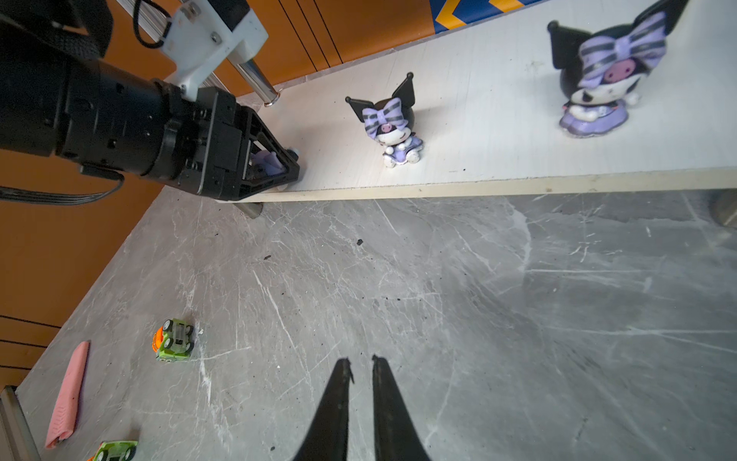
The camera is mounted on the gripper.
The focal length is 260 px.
Prompt: I'd like to know which is nearer the camera: the spot at pixel column 212, row 210 or the spot at pixel column 218, row 157.
Response: The spot at pixel column 218, row 157

Prompt: In this picture, how far from the camera is the pink strip seen at column 67, row 395?
Response: 35.3 cm

Prompt: I'd like the distance from the camera to the spot at pixel column 252, row 318.
Response: 29.4 cm

Prompt: what is distance between the spot at pixel column 218, row 157 and the pink strip seen at column 67, row 395
Response: 44.1 cm

Prompt: If you measured straight from the spot at pixel column 630, row 211 to the spot at pixel column 252, row 318 with a ruler, what would you get?
Response: 35.4 cm

Prompt: From where this photo was taken, how far away is the spot at pixel column 518, row 239?
Response: 21.2 cm

